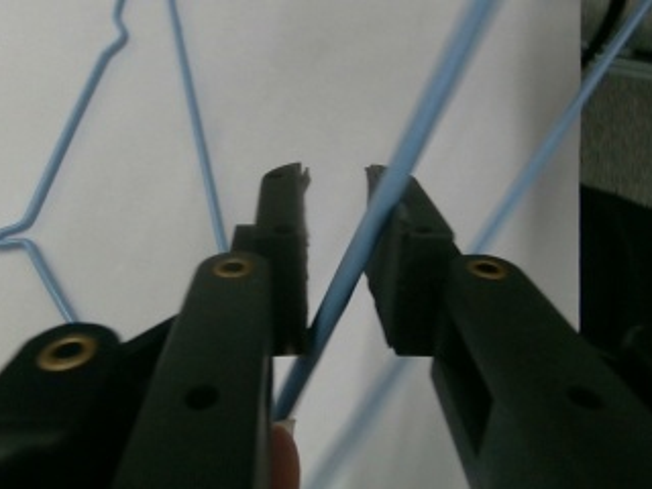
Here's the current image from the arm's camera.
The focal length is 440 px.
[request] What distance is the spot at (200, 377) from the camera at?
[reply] ~57 mm.
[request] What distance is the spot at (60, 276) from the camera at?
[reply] ~222 mm.
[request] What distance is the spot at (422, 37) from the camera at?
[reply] ~300 mm.
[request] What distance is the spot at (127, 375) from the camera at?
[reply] ~64 mm.
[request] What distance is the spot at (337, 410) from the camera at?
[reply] ~202 mm.
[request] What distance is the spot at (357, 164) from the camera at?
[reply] ~258 mm.
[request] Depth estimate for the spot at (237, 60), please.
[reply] ~288 mm.
